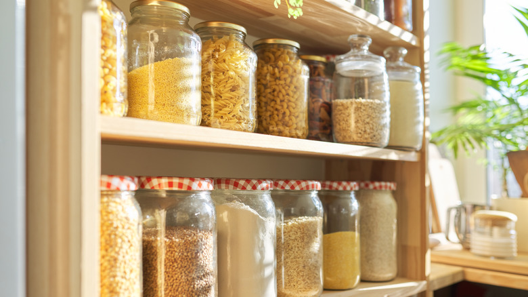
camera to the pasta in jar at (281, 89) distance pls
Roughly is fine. The camera is 123 centimetres from the pasta in jar at (281, 89).
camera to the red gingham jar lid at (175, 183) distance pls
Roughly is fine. The camera is 103 centimetres from the red gingham jar lid at (175, 183).
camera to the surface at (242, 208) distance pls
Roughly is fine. The camera is 113 centimetres from the surface at (242, 208).
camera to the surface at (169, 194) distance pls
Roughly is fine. The camera is 105 centimetres from the surface at (169, 194).
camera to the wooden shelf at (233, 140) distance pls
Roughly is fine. The camera is 107 centimetres from the wooden shelf at (233, 140).
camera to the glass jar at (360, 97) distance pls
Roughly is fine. The camera is 133 centimetres from the glass jar at (360, 97).
